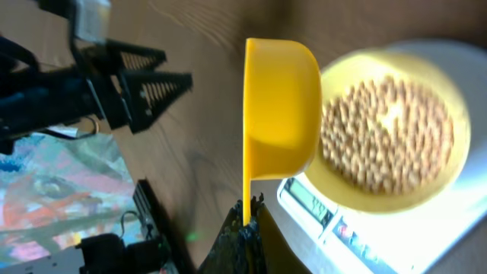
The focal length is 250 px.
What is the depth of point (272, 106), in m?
0.089
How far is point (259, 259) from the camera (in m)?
0.060
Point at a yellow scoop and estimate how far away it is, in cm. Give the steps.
Location: (281, 81)
Endpoints: (243, 131), (319, 132)
Size in pixels = √((319 − 243)² + (132 − 131)²) = 76 px
Real size ≈ 2.9 cm
Depth = focal length × real size ÷ size in pixels = 250 × 2.9 ÷ 76 = 9.5 cm
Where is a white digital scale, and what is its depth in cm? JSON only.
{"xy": [396, 243], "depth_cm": 21.2}
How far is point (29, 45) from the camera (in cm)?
66.2
